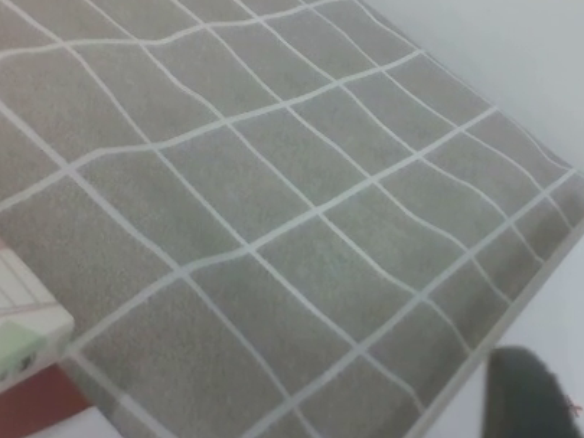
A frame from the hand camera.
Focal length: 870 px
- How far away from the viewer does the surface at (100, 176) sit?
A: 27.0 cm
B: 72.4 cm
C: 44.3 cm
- A
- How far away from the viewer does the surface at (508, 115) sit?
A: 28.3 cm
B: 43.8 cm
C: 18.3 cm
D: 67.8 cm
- B
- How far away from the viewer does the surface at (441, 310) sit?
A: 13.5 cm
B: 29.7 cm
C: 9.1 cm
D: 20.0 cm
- B
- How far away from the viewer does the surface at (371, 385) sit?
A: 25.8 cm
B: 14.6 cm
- A
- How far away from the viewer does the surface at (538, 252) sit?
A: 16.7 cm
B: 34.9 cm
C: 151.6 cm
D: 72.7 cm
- B
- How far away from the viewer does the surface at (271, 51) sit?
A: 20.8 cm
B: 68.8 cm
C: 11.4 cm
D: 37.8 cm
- D
